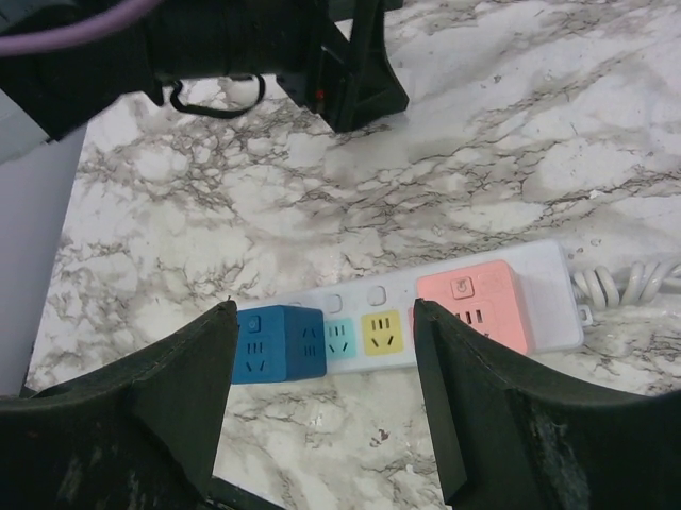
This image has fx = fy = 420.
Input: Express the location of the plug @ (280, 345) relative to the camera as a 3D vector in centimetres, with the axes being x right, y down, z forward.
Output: -4.8, 6.7, 31.8
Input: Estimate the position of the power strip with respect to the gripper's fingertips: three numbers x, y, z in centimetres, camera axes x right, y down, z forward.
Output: 2.6, 2.5, 20.5
